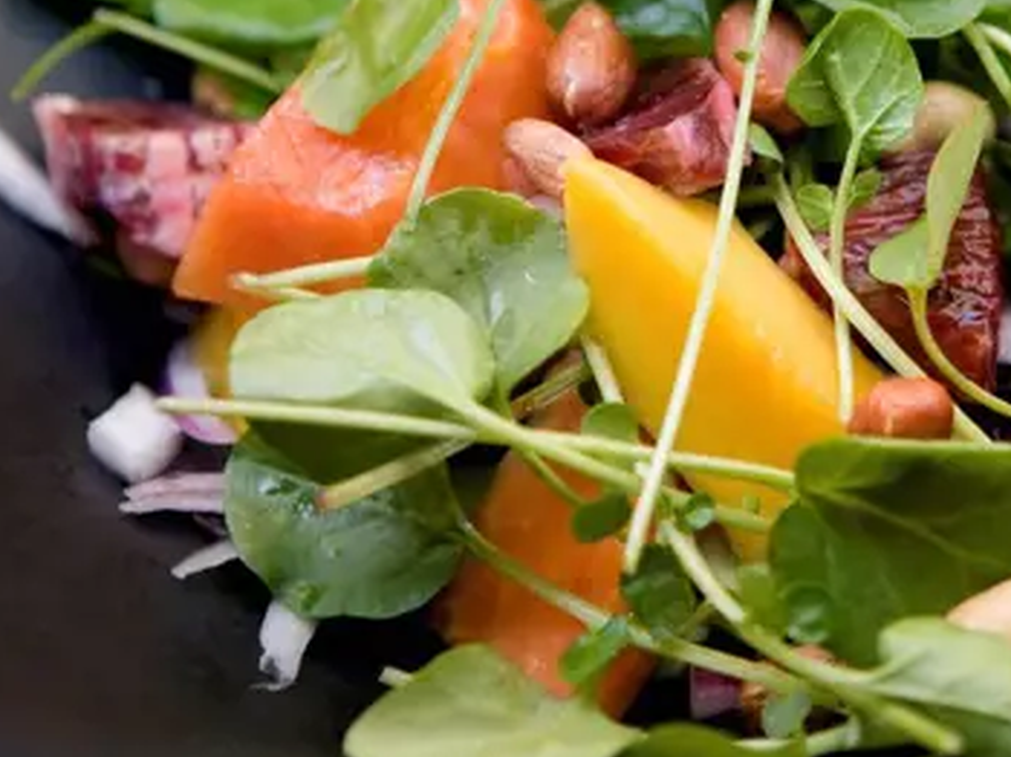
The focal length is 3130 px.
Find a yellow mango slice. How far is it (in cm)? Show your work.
Pixel: (740, 333)
Edge pixels: (570, 163), (798, 455)
Span in the image = sqrt((798 - 570)^2 + (455 - 163)^2) = 370 px
Real span ≈ 3.6 cm
Distance = focal length * real span / span in the image = 3130 * 3.6 / 370 = 30.5 cm
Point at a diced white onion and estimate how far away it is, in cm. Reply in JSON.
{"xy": [15, 183], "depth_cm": 34.8}
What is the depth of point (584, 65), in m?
0.32
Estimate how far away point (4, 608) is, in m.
0.30
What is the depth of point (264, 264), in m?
0.32
